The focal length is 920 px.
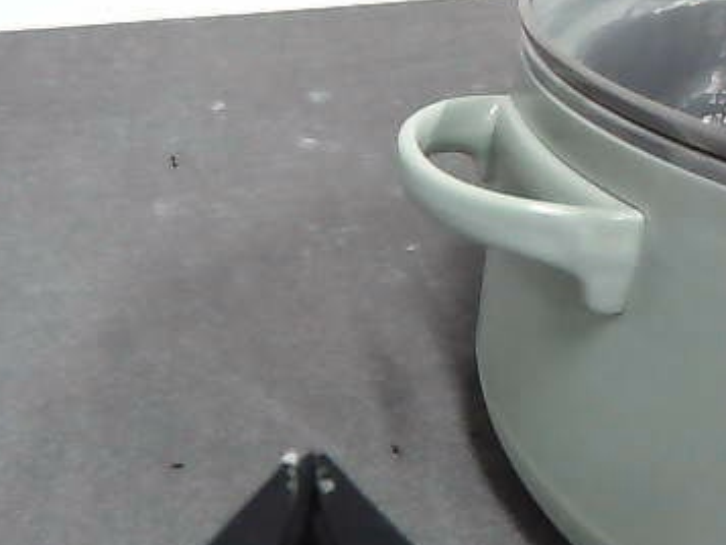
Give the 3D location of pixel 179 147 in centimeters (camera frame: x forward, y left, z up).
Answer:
(52.3, 10.4, 7.1)

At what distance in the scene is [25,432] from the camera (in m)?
0.316

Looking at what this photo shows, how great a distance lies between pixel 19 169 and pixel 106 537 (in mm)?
286

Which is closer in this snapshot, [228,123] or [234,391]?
[234,391]

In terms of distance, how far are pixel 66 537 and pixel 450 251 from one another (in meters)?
0.217

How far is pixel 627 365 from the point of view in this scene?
0.208m

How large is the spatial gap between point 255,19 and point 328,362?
1.485 feet

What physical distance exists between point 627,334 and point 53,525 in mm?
183

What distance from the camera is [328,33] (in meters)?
0.701

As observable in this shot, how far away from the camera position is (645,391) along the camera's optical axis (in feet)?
0.675

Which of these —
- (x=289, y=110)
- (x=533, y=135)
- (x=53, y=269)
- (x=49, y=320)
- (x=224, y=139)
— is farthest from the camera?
(x=289, y=110)

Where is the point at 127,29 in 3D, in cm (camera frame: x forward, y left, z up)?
(71.7, 18.4, 19.0)

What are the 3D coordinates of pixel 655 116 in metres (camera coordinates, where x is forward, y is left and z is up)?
(0.189, -0.058, 0.031)

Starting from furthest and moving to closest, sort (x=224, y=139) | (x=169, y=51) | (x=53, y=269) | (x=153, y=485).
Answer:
(x=169, y=51), (x=224, y=139), (x=53, y=269), (x=153, y=485)

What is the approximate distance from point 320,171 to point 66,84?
0.226m

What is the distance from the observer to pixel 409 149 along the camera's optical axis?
21.9 centimetres

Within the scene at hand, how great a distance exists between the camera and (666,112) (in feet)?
0.615

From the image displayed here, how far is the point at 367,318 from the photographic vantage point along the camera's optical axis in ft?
1.235

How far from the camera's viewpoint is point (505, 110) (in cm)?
24.3

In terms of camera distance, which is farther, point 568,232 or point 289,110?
point 289,110

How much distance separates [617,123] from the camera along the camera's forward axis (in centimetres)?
19.8

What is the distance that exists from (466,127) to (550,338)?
0.193 ft
